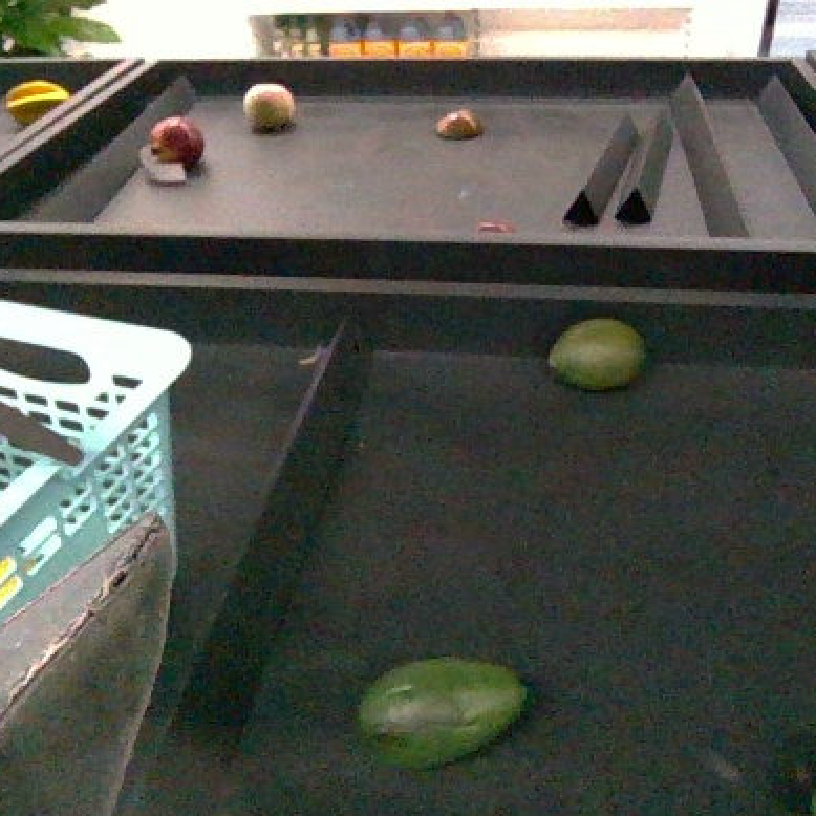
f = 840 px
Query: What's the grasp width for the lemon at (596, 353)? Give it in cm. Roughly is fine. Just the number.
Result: 9
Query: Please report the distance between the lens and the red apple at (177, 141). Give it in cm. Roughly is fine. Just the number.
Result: 121
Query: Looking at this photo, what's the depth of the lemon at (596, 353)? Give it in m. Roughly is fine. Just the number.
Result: 0.78
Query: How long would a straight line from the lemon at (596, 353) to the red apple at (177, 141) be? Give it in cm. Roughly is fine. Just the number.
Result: 75
